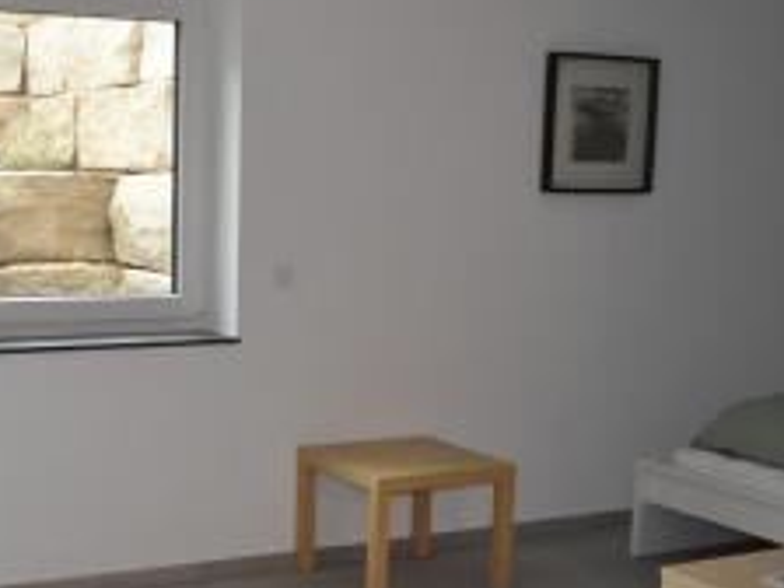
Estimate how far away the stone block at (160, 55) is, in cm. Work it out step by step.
Endpoints: (157, 21), (157, 82)
Actual size ≈ 20.7 cm
Apparent size = 82 - 21 = 61 px
Focal length ≈ 1380 px
Distance = focal length · actual size / apparent size = 1380 · 20.7 / 61 = 468.3 cm
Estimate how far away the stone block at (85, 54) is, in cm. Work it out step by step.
Endpoints: (27, 54), (142, 54)
Actual size ≈ 38.1 cm
Apparent size = 142 - 27 = 115 px
Distance = focal length · actual size / apparent size = 1380 · 38.1 / 115 = 457.2 cm
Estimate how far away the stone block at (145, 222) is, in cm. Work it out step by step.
Endpoints: (142, 173), (142, 269)
Actual size ≈ 32.9 cm
Apparent size = 269 - 173 = 96 px
Distance = focal length · actual size / apparent size = 1380 · 32.9 / 96 = 472.9 cm
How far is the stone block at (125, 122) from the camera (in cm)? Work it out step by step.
Endpoints: (77, 128), (174, 128)
Actual size ≈ 32.8 cm
Apparent size = 174 - 77 = 97 px
Distance = focal length · actual size / apparent size = 1380 · 32.8 / 97 = 466.6 cm
